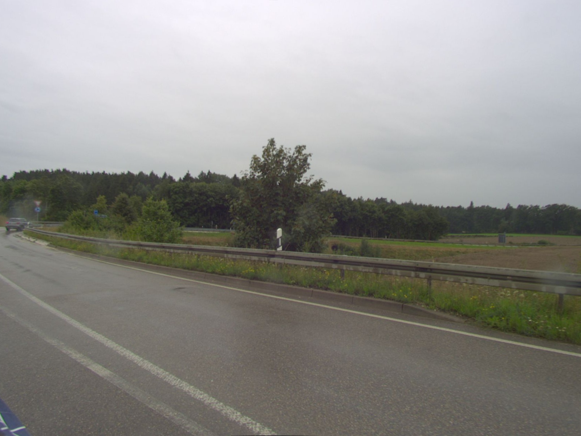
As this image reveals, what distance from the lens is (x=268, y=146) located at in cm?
1404

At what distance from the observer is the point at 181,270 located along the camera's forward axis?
11.4 metres

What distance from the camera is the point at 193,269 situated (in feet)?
36.3

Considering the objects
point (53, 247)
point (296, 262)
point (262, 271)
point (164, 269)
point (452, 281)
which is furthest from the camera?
point (53, 247)

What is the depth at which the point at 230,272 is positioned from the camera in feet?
33.0

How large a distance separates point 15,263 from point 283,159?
11304 millimetres

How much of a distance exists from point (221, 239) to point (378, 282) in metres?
64.4

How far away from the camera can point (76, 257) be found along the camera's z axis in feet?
56.2

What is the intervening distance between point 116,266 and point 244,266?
6063mm

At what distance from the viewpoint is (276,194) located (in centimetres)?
1481

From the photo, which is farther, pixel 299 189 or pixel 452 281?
pixel 299 189

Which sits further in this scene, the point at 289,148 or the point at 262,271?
the point at 289,148

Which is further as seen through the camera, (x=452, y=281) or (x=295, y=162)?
(x=295, y=162)

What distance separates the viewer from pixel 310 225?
14.7 meters

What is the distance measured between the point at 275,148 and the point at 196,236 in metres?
61.2

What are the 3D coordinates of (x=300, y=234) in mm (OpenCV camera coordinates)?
(381, 603, 13352)

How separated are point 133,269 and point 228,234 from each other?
67.0 m

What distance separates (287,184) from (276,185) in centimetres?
106

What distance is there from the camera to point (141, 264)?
43.6 ft

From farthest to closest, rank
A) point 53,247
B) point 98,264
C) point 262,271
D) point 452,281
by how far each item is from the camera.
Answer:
1. point 53,247
2. point 98,264
3. point 262,271
4. point 452,281

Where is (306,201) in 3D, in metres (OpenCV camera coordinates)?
(0.68, -0.68, 15.45)

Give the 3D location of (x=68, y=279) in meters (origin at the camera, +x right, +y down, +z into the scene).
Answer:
(-6.16, 1.65, 9.81)

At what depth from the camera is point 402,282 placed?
13.9m
